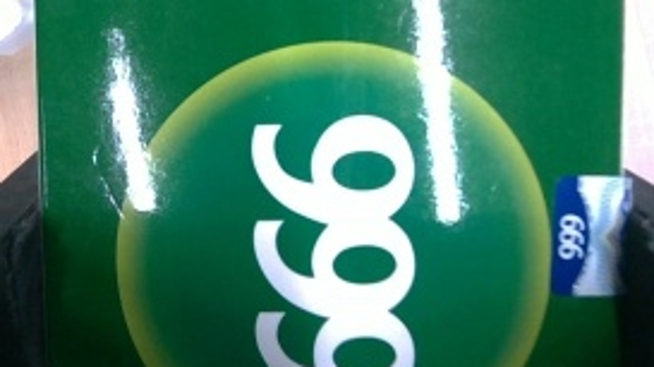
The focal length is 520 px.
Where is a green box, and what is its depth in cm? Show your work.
Location: (329, 80)
Edge pixels: (42, 164), (620, 162)
Size in the image = sqrt((620 - 42)^2 + (164 - 162)^2) = 578 px
Real size ≈ 7.7 cm
Depth = focal length * real size / size in the image = 520 * 7.7 / 578 = 6.9 cm
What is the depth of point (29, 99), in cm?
26.0
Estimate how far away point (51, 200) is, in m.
0.07
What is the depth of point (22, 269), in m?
0.07
